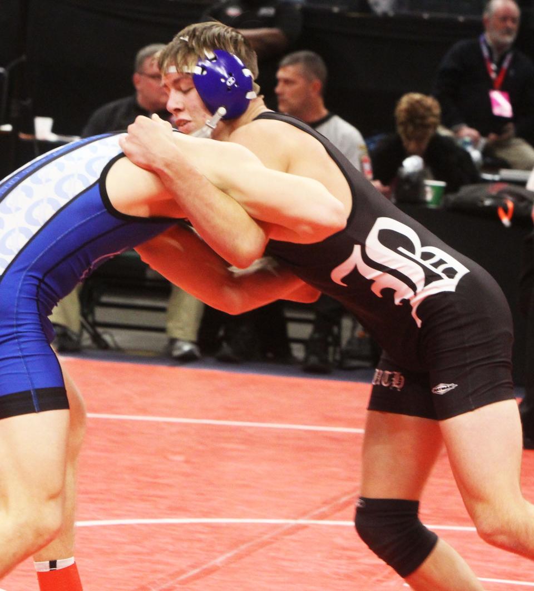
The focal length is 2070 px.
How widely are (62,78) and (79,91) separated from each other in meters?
0.20

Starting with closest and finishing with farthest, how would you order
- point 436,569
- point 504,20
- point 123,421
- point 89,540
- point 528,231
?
point 436,569, point 89,540, point 123,421, point 528,231, point 504,20

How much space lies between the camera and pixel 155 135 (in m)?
4.65

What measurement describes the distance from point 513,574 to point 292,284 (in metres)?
1.57

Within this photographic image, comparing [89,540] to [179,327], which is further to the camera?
[179,327]

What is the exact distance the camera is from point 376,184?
13.6 metres

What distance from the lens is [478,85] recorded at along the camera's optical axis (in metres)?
16.0

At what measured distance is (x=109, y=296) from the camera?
16363mm

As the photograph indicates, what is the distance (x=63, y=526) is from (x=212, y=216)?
107 cm

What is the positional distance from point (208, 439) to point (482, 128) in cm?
675

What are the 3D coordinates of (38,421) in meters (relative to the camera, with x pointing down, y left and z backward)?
(0.28, 0.50, -4.51)

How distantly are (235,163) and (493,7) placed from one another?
1107 cm

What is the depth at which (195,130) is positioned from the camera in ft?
17.3

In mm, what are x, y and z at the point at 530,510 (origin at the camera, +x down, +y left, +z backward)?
(518, -635, -4995)

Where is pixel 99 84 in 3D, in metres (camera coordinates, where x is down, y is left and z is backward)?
(-1.74, 1.38, -17.04)

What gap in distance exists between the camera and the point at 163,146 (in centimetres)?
463

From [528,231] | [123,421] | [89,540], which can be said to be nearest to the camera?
[89,540]

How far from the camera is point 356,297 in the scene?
5328mm

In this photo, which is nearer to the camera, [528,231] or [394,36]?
[528,231]

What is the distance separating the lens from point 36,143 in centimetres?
1481

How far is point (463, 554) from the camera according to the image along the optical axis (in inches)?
282

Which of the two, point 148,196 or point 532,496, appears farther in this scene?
point 532,496

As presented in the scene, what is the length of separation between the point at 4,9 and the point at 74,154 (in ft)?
42.9
